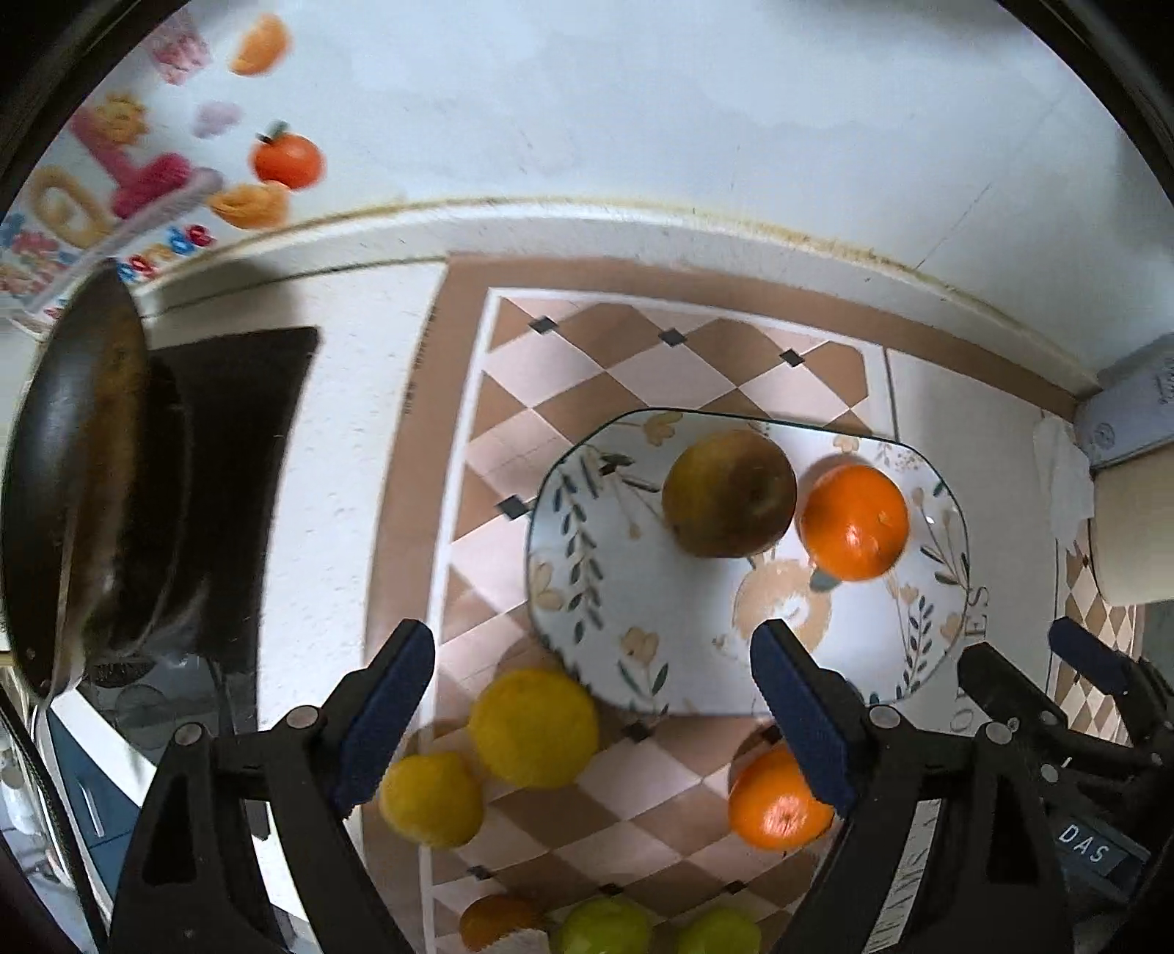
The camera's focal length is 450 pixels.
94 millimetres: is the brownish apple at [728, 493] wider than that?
nope
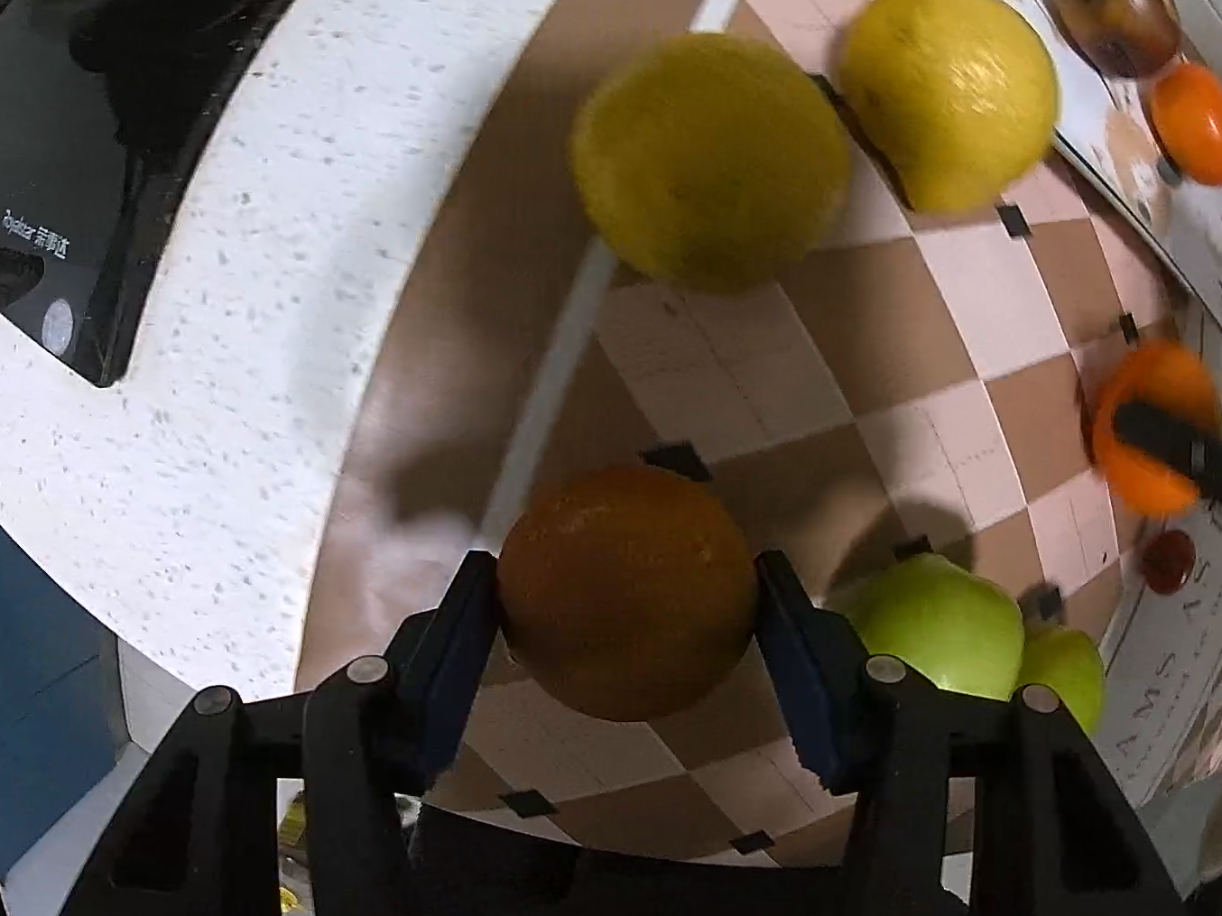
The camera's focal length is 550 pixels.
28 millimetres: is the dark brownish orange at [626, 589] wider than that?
yep
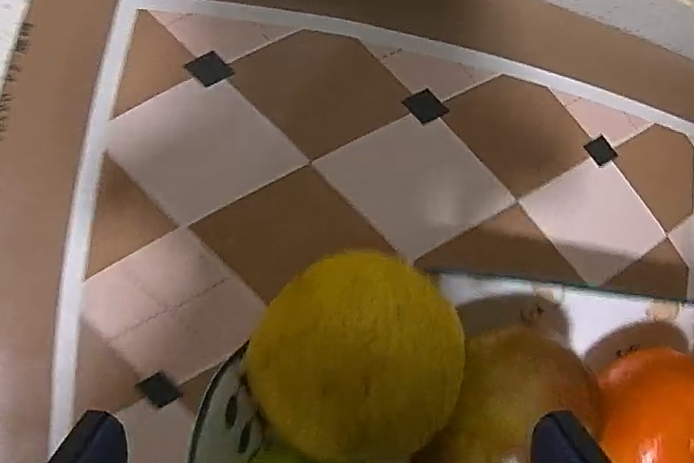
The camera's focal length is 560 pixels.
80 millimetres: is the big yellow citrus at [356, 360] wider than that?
nope
